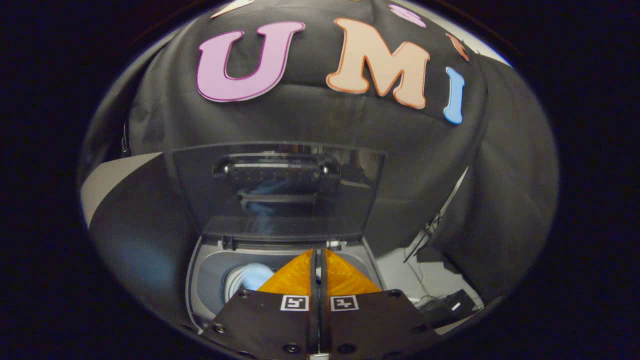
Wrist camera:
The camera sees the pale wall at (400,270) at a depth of 104.6 centimetres.
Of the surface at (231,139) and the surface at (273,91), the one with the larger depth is the surface at (231,139).
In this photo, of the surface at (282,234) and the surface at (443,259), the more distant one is the surface at (443,259).
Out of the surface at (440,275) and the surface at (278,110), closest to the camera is the surface at (278,110).
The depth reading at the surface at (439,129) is 46.0 centimetres.
